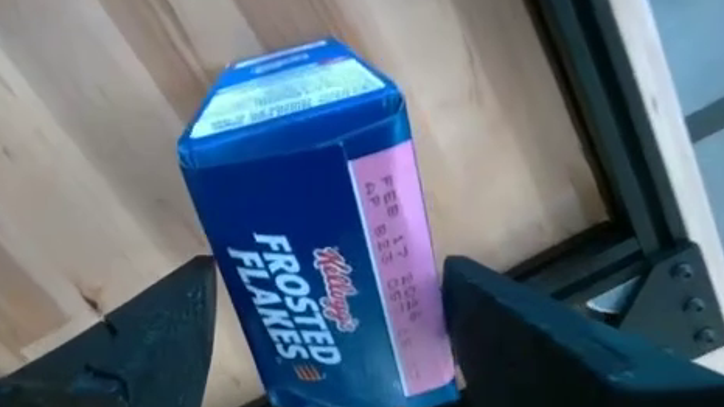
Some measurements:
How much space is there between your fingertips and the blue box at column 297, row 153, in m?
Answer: roughly 0.03 m
